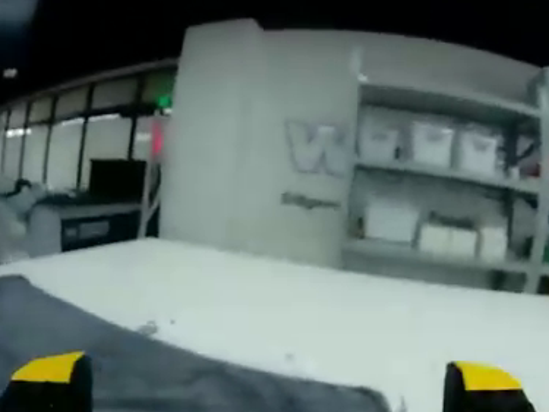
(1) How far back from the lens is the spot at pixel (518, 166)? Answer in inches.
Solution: ~85 in
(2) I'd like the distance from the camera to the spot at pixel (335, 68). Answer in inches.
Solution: ~103 in
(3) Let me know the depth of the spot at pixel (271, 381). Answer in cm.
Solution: ~34 cm
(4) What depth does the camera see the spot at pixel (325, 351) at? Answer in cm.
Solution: ~43 cm
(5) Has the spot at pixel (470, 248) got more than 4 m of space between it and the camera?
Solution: No
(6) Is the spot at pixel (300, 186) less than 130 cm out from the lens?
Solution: No
